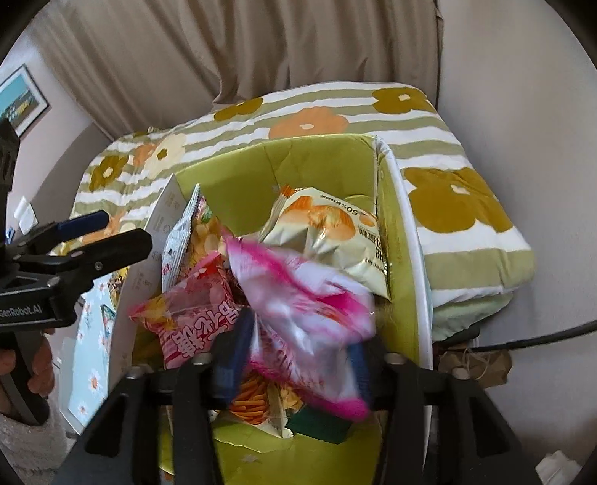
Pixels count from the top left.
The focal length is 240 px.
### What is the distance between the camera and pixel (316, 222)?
19.2 cm

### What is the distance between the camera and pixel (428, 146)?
58.3 cm

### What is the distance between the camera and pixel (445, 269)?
36.6 cm

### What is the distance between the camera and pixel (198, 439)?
3.9 cm

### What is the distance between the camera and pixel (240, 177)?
26.9 cm

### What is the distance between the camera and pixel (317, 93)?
87.6 cm

